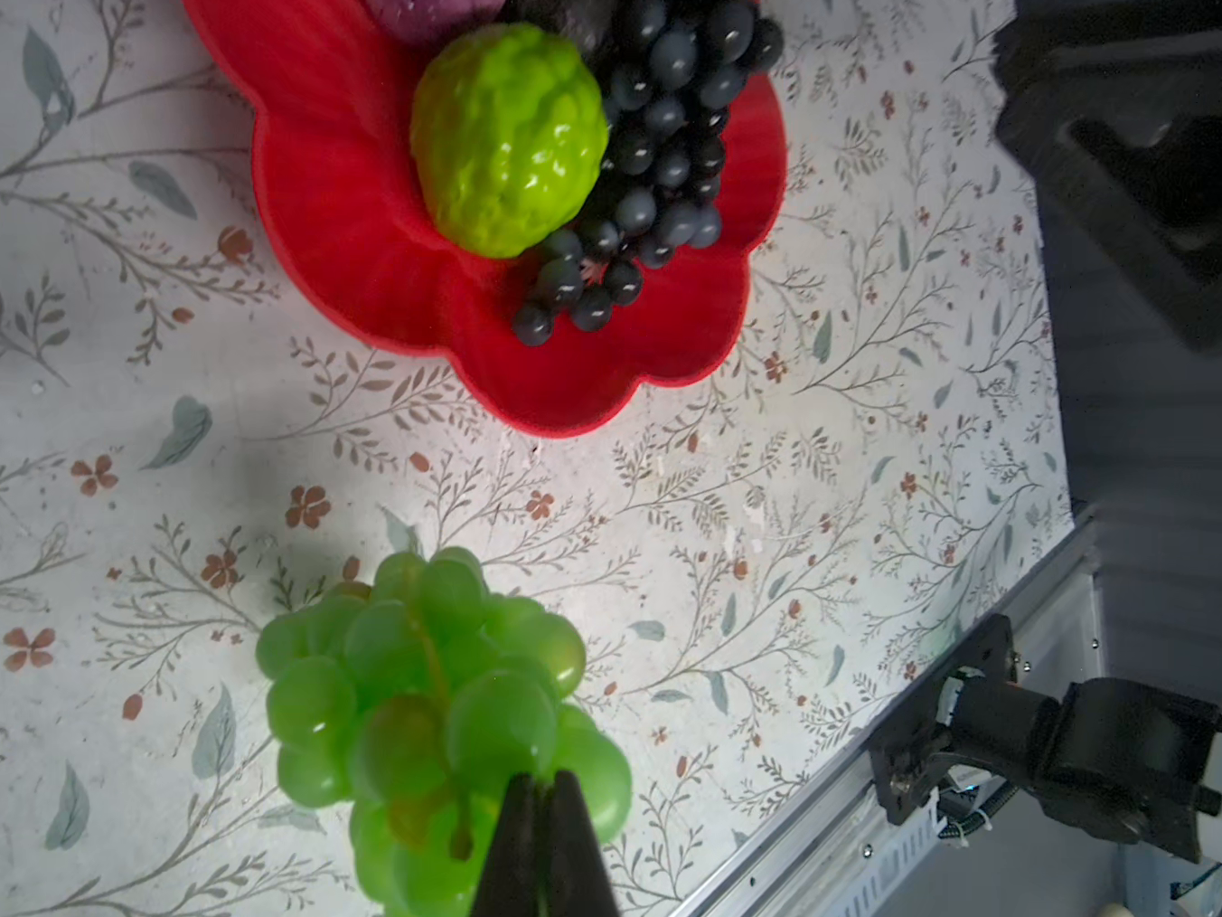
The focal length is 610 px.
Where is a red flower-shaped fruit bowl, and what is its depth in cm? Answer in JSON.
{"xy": [294, 39], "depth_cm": 21.4}
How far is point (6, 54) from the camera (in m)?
0.188
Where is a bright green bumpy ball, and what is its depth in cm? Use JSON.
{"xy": [511, 133], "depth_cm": 20.3}
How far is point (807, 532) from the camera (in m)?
0.391
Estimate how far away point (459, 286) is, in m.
0.258
